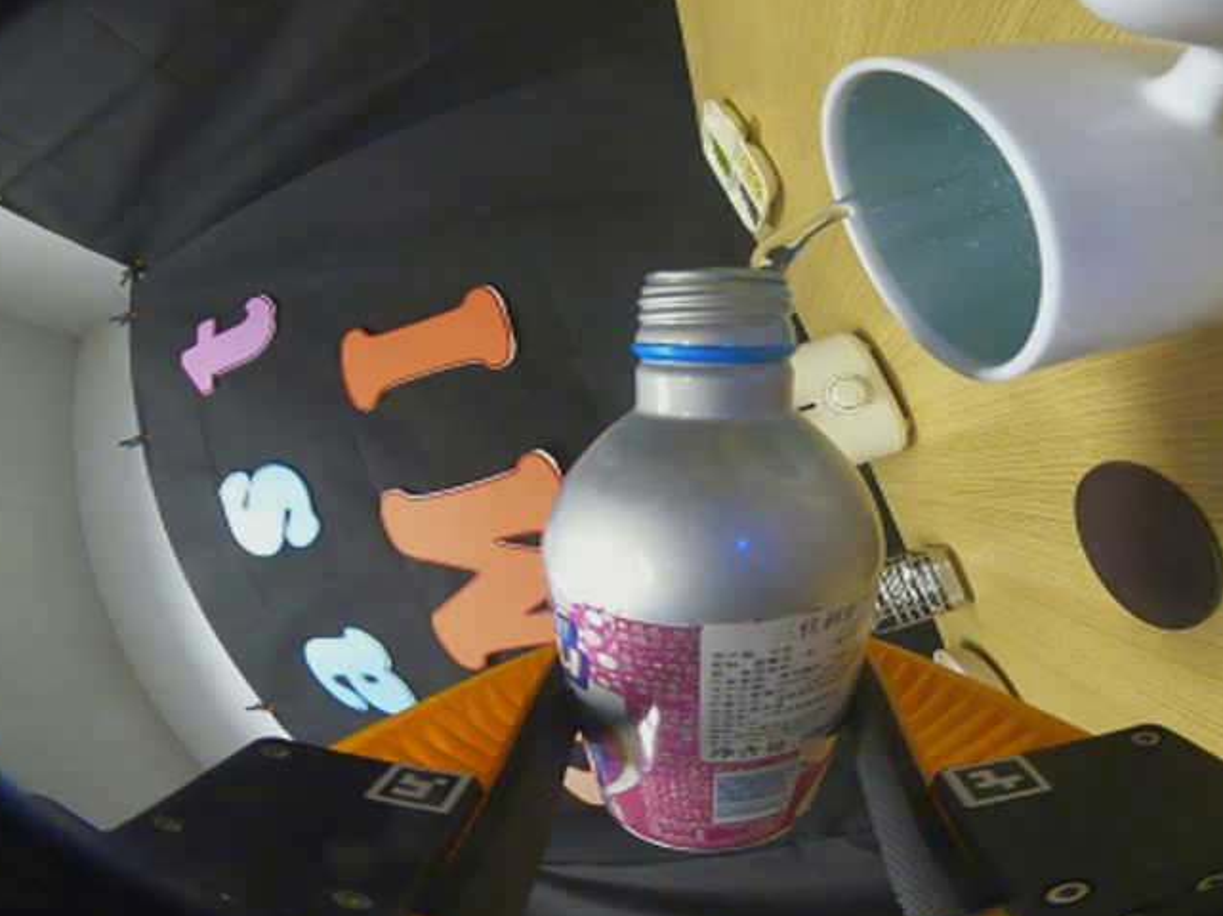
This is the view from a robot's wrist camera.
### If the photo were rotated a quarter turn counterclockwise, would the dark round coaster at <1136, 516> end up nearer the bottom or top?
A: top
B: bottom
A

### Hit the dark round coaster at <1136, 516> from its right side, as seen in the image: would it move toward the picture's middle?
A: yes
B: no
A

